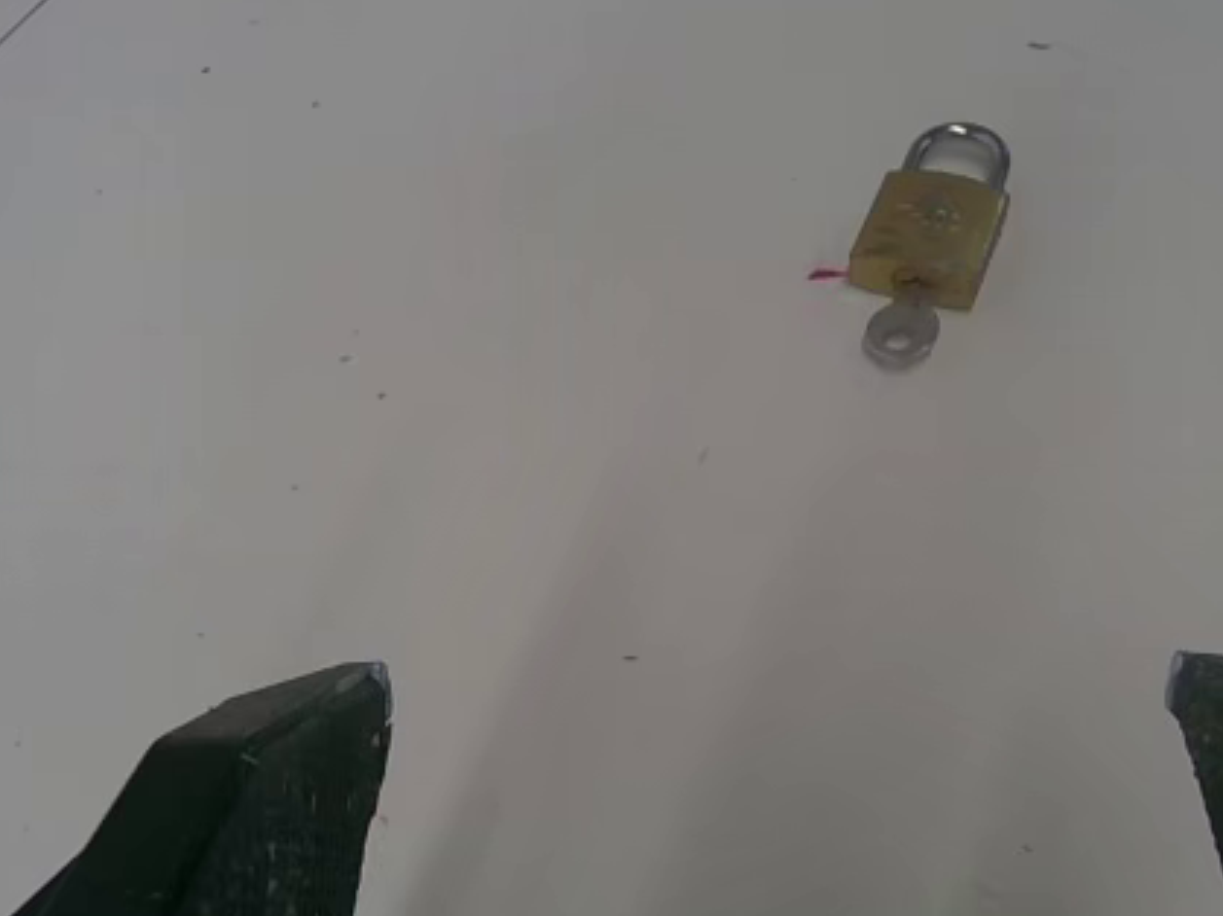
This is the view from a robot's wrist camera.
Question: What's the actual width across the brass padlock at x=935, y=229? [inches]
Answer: 1

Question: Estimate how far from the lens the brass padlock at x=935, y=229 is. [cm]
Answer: 21

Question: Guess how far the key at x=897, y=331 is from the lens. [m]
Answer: 0.21

